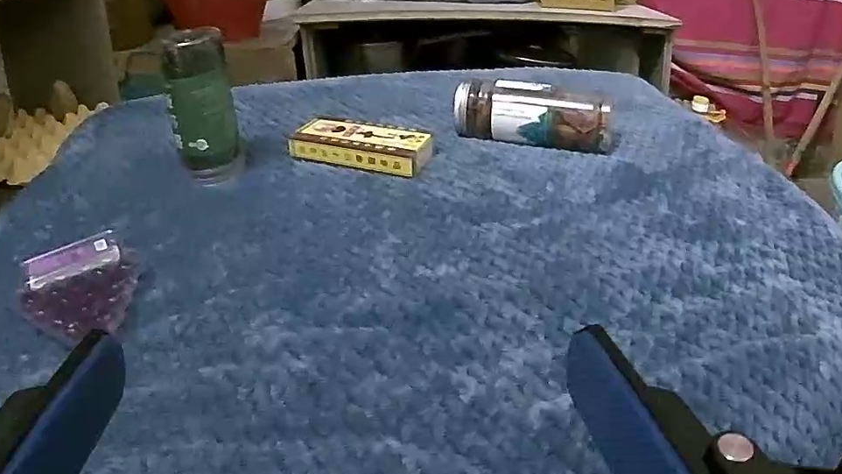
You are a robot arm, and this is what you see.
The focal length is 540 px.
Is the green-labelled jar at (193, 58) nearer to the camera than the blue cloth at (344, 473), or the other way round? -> The blue cloth.
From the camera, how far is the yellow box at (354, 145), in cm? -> Approx. 46.8 cm.
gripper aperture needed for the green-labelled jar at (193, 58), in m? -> Approx. 0.053 m.
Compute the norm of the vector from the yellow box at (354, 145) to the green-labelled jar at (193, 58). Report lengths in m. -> Approx. 0.155 m.
